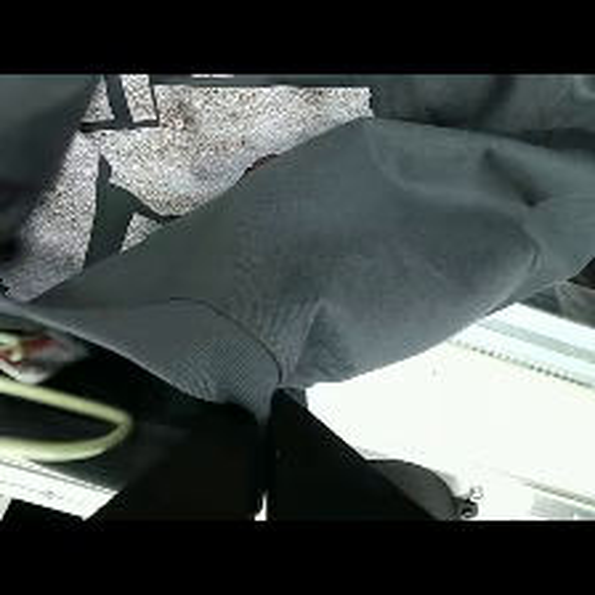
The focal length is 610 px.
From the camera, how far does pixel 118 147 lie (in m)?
0.323

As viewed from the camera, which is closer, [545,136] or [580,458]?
[545,136]

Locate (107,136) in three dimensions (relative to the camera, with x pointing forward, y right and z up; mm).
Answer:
(321, -79, 102)

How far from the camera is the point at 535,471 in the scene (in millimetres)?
425

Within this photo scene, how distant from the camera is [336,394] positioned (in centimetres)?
40.9

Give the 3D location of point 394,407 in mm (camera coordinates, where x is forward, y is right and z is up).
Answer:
(410, 92, -52)

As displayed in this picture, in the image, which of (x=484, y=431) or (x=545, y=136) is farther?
(x=484, y=431)

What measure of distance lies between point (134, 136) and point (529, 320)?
25.1 cm

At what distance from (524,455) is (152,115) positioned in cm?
32.6

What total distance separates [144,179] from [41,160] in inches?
2.19

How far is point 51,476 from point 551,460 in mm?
372

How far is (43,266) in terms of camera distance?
367mm

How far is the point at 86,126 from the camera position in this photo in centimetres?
31.9

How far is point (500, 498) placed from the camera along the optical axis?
442 millimetres

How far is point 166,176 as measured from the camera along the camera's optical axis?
1.077 feet

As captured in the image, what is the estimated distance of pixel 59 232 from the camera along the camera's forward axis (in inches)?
13.92

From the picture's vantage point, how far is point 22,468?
485 millimetres

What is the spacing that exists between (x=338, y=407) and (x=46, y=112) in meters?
0.253

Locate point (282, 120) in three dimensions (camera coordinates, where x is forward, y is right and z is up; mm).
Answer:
(305, 13, 105)

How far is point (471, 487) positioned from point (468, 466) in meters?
0.021
